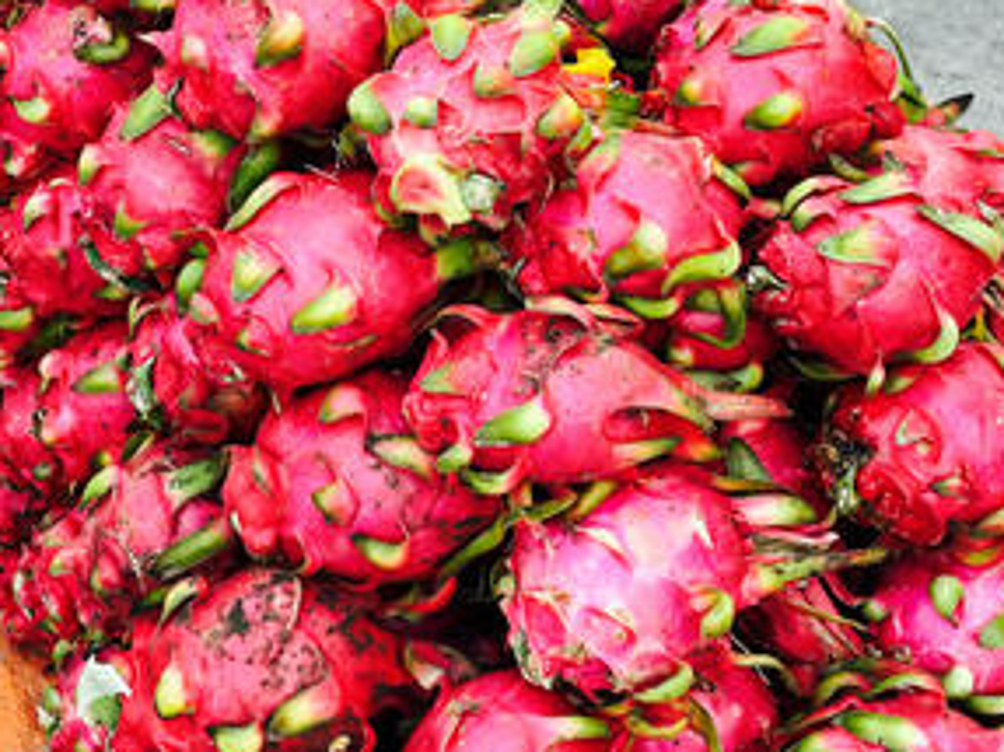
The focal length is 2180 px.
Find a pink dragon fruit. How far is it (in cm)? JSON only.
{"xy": [550, 400], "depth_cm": 100.8}
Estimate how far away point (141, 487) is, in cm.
118.2
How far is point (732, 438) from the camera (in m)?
1.074
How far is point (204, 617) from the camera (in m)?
1.100
